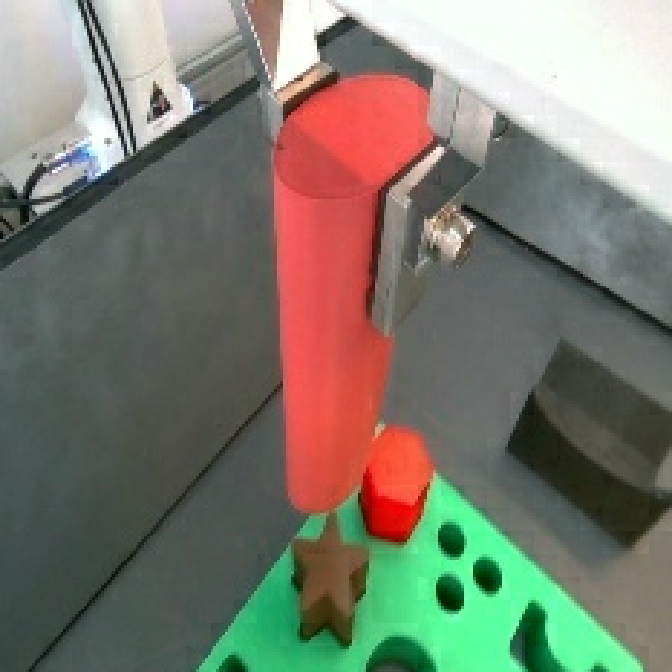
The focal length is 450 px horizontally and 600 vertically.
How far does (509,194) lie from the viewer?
2.013 feet

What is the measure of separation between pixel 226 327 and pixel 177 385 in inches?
2.56

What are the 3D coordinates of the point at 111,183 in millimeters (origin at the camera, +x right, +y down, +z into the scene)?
(-199, -101, 391)

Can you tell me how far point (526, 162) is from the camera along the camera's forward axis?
0.605 meters

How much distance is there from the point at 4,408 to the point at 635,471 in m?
0.556

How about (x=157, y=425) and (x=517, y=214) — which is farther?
(x=517, y=214)

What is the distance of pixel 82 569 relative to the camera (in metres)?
0.369

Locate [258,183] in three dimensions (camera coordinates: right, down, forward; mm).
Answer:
(-82, -121, 475)

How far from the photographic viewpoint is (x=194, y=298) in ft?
1.418

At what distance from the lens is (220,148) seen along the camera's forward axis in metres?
0.452

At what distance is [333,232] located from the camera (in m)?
0.132

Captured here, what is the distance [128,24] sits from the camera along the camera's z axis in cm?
50.4

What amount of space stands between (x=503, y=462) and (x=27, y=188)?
66.2 centimetres

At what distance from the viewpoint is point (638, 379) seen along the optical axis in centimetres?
50.0

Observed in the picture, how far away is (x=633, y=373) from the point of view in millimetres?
504

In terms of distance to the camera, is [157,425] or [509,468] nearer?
[157,425]

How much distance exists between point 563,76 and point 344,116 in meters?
0.082

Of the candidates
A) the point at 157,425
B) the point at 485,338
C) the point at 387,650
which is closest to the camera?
the point at 387,650

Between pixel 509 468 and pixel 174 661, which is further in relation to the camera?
pixel 509 468

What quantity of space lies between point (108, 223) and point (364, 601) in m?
0.318

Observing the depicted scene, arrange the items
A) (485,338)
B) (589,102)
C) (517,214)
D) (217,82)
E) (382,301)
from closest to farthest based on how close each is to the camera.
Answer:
1. (589,102)
2. (382,301)
3. (485,338)
4. (517,214)
5. (217,82)

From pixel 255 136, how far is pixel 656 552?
48.0 cm

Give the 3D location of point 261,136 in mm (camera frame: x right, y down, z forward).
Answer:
(-80, -158, 478)
